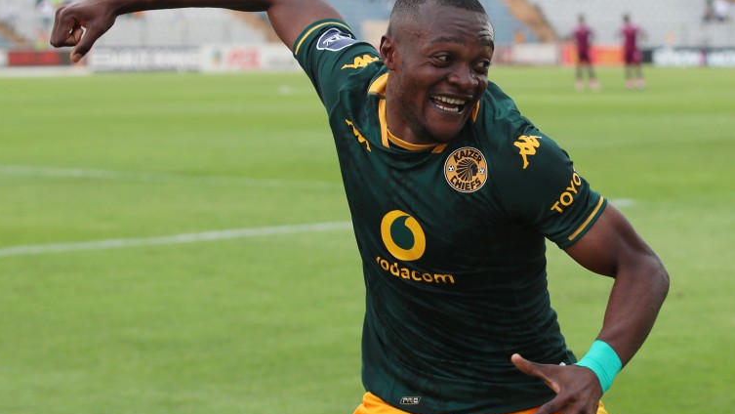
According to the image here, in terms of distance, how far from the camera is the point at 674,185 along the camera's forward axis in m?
15.6

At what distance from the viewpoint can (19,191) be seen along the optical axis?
613 inches

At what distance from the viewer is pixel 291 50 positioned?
16.7 ft

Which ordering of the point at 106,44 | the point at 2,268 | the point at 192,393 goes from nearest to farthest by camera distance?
the point at 192,393
the point at 2,268
the point at 106,44

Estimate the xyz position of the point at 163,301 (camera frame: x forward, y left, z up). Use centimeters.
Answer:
(916, 128, -59)

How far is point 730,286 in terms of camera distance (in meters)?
9.58

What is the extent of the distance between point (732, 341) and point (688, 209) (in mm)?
5725

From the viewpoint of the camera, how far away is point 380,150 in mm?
4026

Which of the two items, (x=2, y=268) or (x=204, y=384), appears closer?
(x=204, y=384)

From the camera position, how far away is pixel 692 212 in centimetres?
1331

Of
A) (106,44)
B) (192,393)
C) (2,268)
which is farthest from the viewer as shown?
(106,44)

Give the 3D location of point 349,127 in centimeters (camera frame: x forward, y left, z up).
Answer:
(420, 5, 23)

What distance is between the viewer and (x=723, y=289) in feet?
31.1

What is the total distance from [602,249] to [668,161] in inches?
586

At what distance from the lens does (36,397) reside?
22.3 ft

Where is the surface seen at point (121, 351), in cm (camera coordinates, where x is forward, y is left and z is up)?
(776, 131, -76)

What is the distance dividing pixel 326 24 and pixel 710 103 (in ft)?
92.7

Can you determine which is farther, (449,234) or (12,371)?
(12,371)

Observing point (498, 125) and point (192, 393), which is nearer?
point (498, 125)

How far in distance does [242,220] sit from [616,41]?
5956 cm

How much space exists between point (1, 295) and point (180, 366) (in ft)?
8.13

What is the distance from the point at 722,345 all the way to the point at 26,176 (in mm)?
11194

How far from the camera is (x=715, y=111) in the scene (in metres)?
28.8
